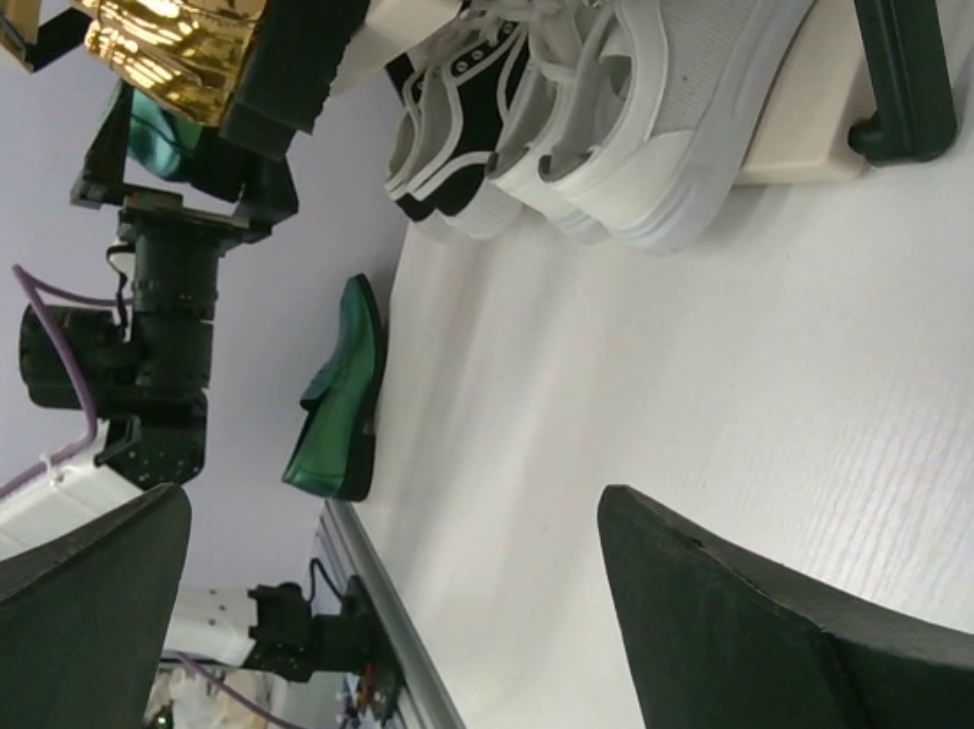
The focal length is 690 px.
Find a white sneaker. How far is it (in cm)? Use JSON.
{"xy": [694, 50], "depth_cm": 31.9}
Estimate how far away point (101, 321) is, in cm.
45.7
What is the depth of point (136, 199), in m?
0.431
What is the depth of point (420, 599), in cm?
69.7
